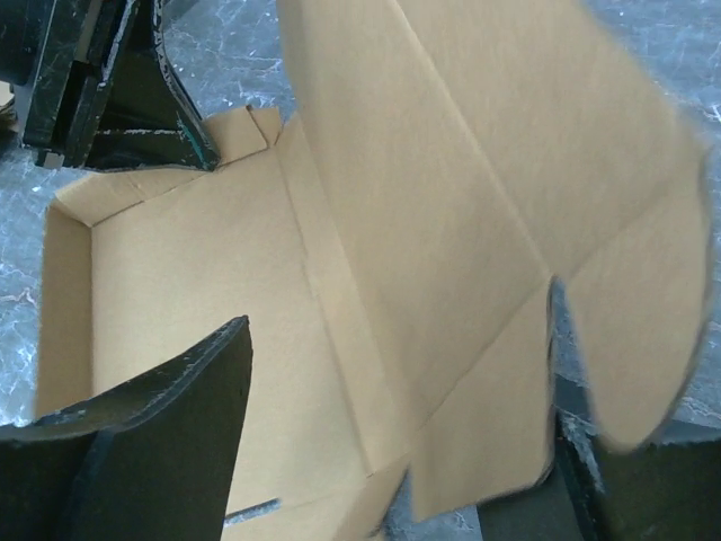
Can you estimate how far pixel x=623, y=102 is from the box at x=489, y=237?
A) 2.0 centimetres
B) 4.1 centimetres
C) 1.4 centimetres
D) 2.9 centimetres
B) 4.1 centimetres
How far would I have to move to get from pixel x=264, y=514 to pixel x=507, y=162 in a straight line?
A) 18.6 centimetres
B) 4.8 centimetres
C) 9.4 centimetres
A) 18.6 centimetres
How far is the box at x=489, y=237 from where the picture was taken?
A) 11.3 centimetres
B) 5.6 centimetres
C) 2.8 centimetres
A) 11.3 centimetres
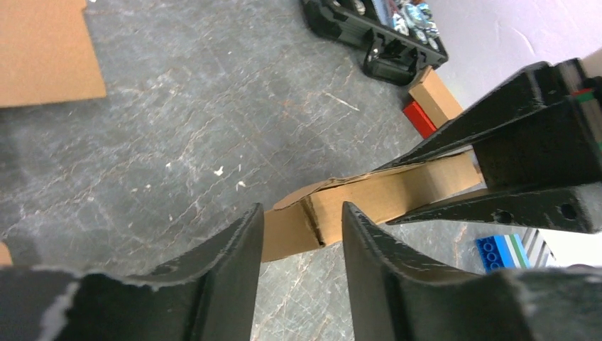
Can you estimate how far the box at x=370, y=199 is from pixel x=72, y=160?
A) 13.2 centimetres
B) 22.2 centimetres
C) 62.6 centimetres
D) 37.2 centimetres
B) 22.2 centimetres
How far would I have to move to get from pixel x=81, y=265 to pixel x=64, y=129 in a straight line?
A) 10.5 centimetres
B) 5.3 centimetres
A) 10.5 centimetres
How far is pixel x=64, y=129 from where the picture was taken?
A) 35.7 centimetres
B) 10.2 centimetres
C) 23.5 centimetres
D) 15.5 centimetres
C) 23.5 centimetres
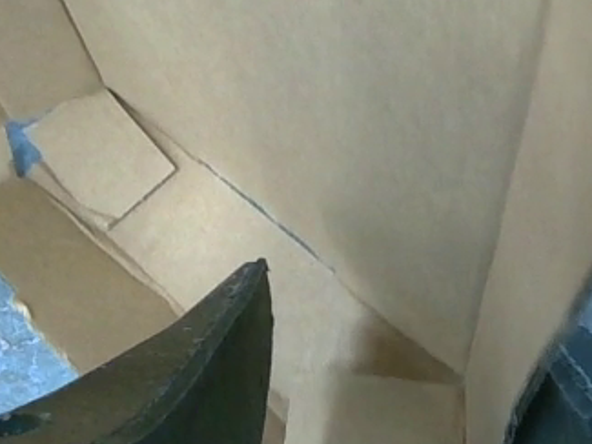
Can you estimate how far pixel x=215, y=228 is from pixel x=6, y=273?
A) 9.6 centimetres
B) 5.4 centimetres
B) 5.4 centimetres
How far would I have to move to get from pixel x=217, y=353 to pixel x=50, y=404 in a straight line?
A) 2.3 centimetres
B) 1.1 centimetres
A) 2.3 centimetres
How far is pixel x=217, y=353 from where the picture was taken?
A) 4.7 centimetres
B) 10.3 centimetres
B) 10.3 centimetres
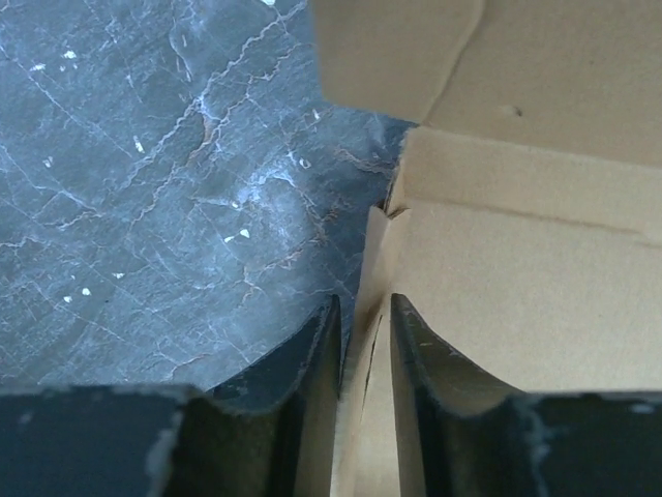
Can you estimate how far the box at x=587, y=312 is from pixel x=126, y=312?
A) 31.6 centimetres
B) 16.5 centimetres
B) 16.5 centimetres
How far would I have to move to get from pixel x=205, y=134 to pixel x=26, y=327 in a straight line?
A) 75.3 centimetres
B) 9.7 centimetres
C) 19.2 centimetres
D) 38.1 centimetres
B) 9.7 centimetres
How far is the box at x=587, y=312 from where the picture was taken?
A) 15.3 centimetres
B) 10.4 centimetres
A) 15.3 centimetres
